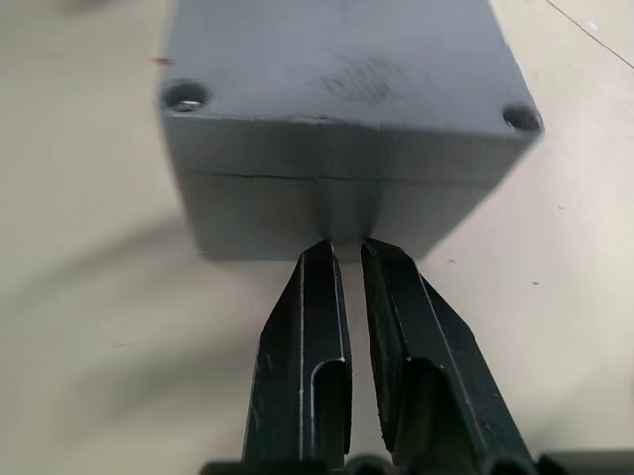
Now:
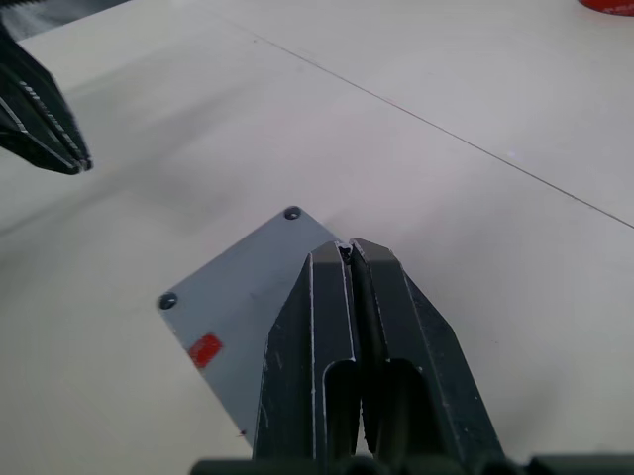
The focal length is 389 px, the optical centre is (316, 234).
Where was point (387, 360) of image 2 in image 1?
on the gripper
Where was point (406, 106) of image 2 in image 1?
out of view
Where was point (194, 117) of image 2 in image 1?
out of view
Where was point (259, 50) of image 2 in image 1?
out of view
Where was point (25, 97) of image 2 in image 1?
out of view
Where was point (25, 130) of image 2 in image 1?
out of view
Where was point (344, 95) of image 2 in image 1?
out of view
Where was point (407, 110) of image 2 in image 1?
out of view
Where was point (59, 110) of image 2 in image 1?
out of view
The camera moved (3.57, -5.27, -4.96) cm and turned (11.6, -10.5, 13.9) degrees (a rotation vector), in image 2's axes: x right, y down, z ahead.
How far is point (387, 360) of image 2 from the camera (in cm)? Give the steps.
Same point in image 1: it moves with the camera, so can't triangulate
Depth ≈ 6.0 cm
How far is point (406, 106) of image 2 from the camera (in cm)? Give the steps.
Same point in image 1: out of view, so can't triangulate
Depth ≈ 30.1 cm
